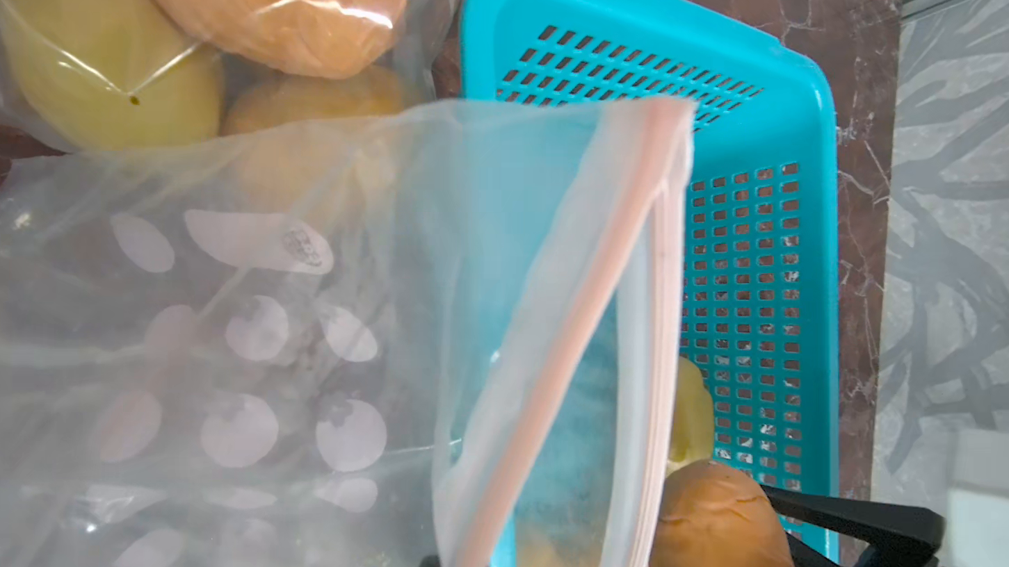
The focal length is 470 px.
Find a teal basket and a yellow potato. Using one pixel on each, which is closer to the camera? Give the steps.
Teal basket: at (570, 35), depth: about 20.7 cm
Yellow potato: at (116, 78), depth: about 13.2 cm
Depths: 13.2 < 20.7
Closer to the camera: yellow potato
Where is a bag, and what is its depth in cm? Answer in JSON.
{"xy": [42, 26], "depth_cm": 12.5}
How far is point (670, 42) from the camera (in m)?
0.217
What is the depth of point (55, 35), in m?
0.125
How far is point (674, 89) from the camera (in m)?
0.258
